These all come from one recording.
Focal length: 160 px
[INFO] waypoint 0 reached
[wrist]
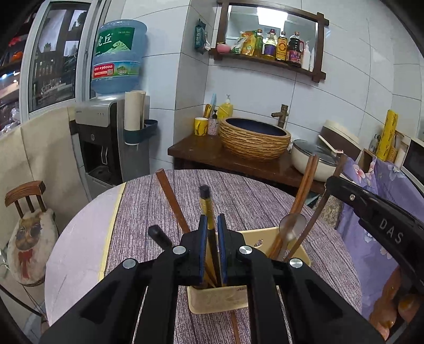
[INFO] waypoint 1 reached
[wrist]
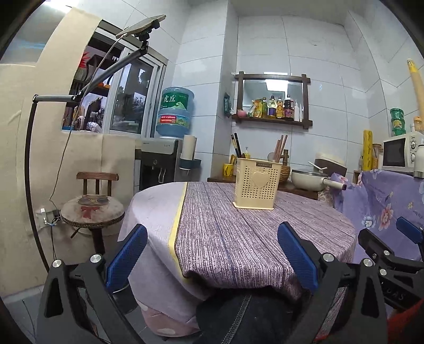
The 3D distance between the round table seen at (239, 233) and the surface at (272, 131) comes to 52 in.
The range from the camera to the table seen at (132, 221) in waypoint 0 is 14 in.
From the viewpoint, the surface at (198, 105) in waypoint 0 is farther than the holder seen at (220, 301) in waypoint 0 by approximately 32 in.
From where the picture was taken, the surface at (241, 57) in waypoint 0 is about 31 in away.
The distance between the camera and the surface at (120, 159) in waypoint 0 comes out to 26 in.
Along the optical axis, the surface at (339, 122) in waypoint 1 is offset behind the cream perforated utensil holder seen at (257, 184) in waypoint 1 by 25 in.
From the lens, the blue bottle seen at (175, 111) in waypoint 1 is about 42 in away.
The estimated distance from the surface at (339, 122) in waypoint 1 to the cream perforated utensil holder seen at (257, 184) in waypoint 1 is 54 in.
